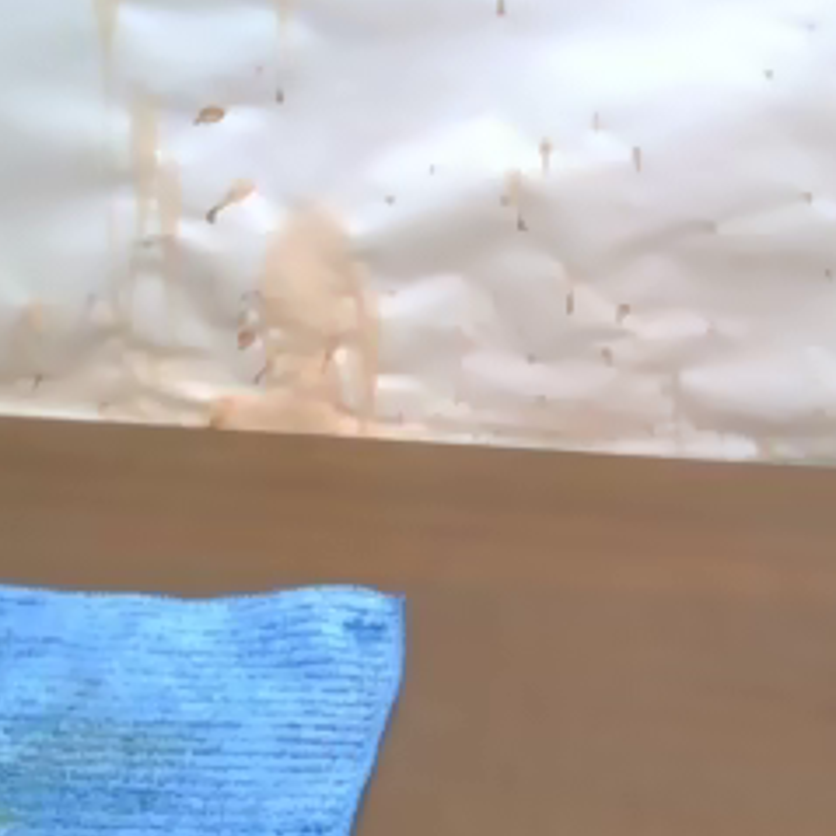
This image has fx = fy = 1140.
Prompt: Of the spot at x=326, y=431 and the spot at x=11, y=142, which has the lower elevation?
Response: The spot at x=326, y=431

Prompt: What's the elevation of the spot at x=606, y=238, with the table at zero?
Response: 11.3 centimetres

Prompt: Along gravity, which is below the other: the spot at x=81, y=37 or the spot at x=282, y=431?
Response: The spot at x=282, y=431

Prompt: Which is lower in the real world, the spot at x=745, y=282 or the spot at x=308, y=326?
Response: The spot at x=308, y=326

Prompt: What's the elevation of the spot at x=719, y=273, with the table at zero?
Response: 9.9 centimetres

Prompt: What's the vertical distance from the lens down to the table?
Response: 25.1 centimetres

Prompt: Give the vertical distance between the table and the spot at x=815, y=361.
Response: 5.7 centimetres

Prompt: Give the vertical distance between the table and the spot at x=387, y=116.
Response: 16.3 centimetres

